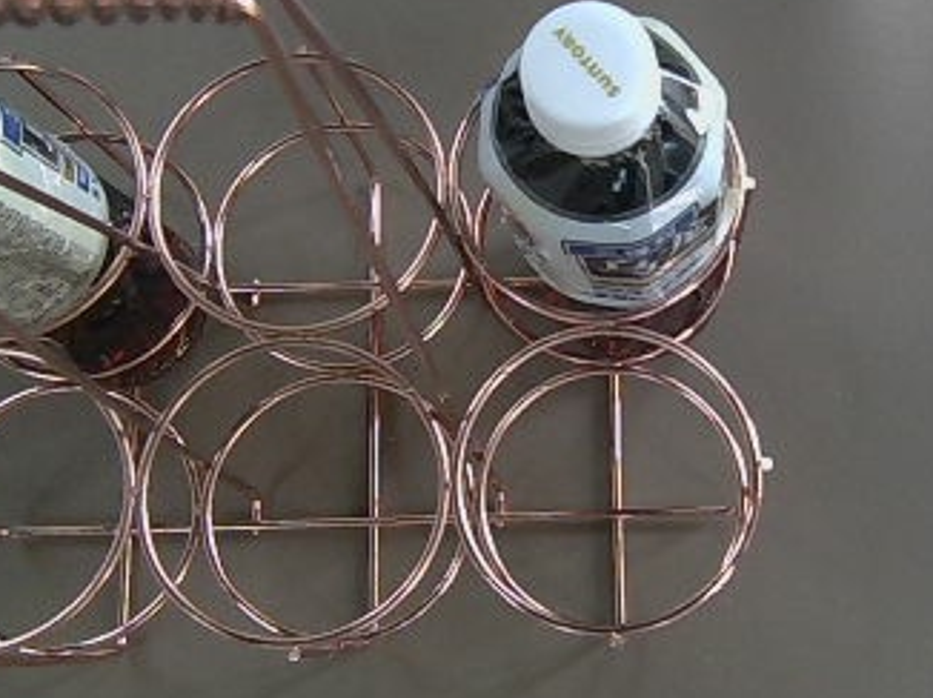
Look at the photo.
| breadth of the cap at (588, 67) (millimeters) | 30 |
